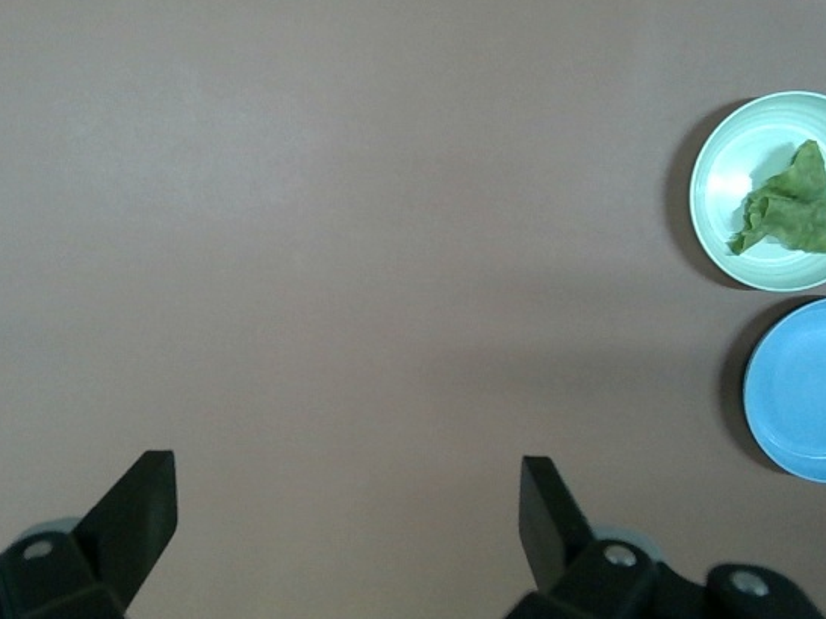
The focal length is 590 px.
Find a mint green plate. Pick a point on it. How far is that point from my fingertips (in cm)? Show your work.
Where the fingertips would meet: pixel (349, 484), depth ≈ 16.4 cm
Mint green plate: pixel (752, 146), depth ≈ 58.7 cm
Forward = object depth - fingertip depth = 58.7 - 16.4 = 42.3 cm
Right of the fingertips ≈ 38.1 cm
Down from the fingertips ≈ -18.0 cm
Total distance = √(forward² + right² + down²) = √(42.3² + 38.1² + (-18.0)²) = 59.7 cm
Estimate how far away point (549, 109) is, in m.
0.595
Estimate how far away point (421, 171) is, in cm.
60.0
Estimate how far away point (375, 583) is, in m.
0.641
